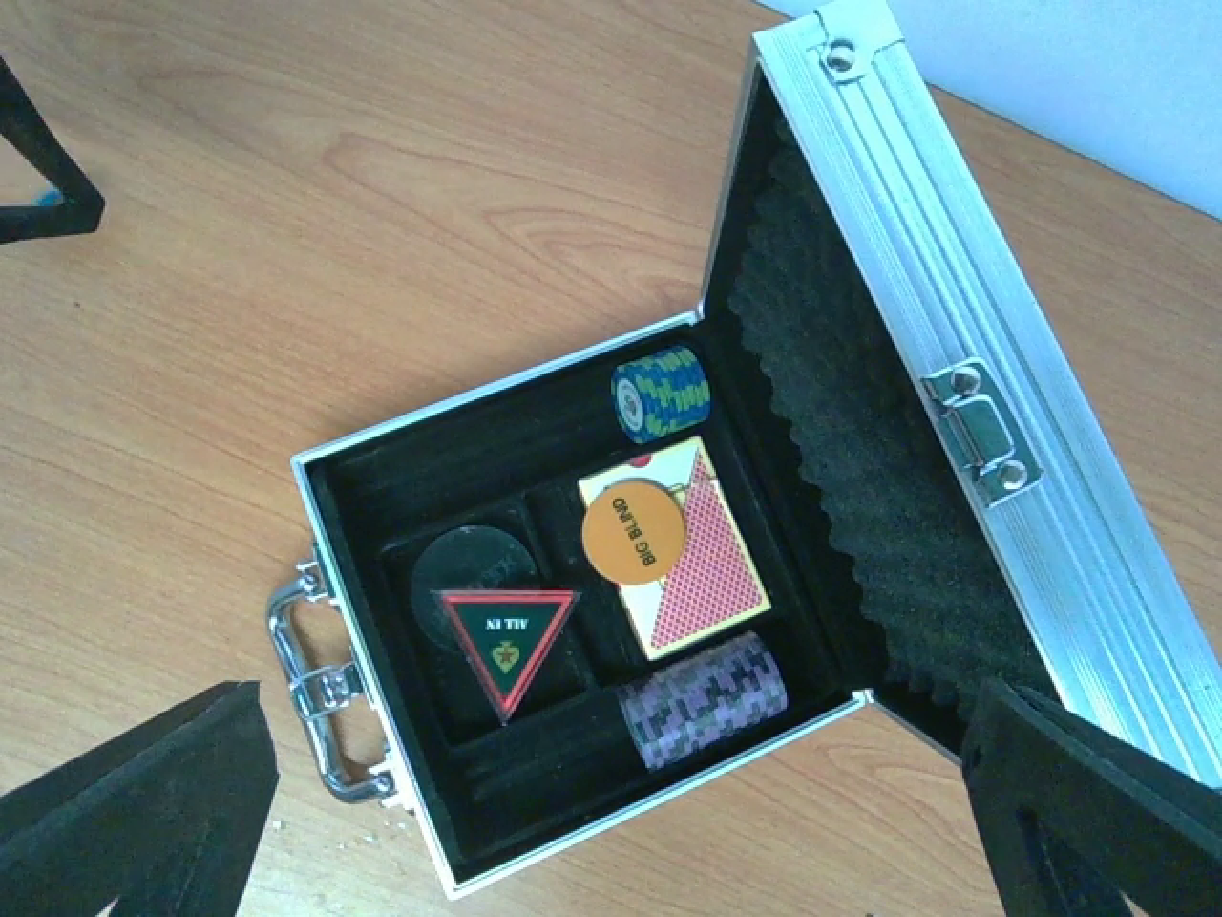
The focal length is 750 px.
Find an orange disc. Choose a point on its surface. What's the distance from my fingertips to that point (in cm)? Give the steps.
Where the fingertips would meet: at (620, 722), depth: about 9.5 cm
Orange disc: at (634, 533), depth: about 35.3 cm
Forward = object depth - fingertip depth = 35.3 - 9.5 = 25.8 cm
Right of the fingertips: about 1.0 cm
Down from the fingertips: about 0.2 cm
Total distance = sqrt(forward^2 + right^2 + down^2) = sqrt(25.8^2 + 1.0^2 + 0.2^2) = 25.8 cm
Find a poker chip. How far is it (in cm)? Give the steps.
Pixel: (659, 390)
Edge pixels: (617, 410), (705, 379)
Apparent span = sqrt((705 - 617)^2 + (410 - 379)^2) = 93 px
Physical span: about 4.8 cm
Distance = focal length * physical span / apparent span = 750 * 4.8 / 93 = 38.7 cm
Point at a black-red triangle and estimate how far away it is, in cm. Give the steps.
Pixel: (506, 629)
Edge pixels: (508, 591), (508, 717)
Apparent span = 717 - 591 = 126 px
Physical span: about 5.7 cm
Distance = focal length * physical span / apparent span = 750 * 5.7 / 126 = 33.9 cm
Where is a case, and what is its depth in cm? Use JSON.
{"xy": [944, 526], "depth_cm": 21.8}
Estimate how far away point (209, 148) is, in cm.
39.3
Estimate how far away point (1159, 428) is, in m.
0.430
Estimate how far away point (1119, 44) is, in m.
0.390
